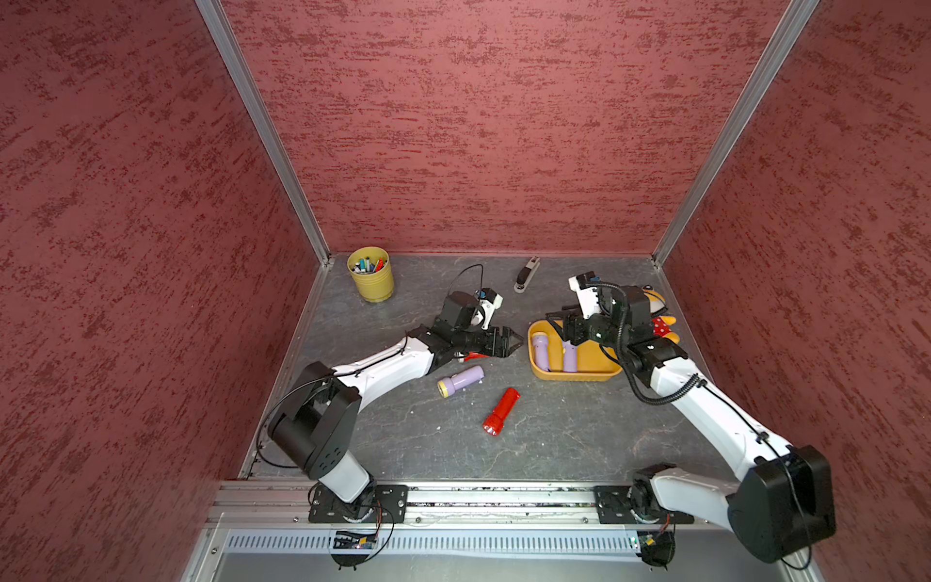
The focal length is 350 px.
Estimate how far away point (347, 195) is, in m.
1.080
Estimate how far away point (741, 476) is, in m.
0.444
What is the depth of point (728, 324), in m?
0.939
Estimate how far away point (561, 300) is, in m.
1.118
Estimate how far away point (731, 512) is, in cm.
45.5
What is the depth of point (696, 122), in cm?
90.8
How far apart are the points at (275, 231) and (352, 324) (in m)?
0.335
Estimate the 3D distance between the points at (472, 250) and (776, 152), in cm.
85.2
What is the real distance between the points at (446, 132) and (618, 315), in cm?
63.3
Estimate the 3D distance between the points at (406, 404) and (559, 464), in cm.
39.6
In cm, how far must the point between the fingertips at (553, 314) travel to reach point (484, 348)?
18.4
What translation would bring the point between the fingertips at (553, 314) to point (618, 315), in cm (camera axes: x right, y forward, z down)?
7.4, -19.7, -1.3
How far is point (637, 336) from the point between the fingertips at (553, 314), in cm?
22.1
